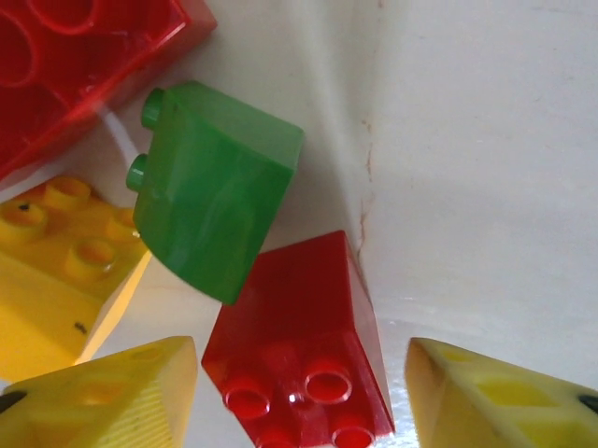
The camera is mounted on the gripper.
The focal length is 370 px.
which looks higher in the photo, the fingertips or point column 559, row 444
The fingertips.

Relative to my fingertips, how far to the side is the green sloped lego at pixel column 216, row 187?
Left 0.6in.

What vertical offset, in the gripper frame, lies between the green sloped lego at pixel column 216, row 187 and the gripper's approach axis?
Up 1.9in.

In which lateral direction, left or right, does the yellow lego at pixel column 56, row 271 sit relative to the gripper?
Left.

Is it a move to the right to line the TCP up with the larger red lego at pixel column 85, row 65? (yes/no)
No.

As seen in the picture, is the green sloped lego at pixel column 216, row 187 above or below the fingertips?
Above.

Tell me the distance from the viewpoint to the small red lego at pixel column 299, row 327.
2.8in.

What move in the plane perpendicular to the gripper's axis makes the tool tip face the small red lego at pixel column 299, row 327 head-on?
Left 0.0in, up 0.9in.

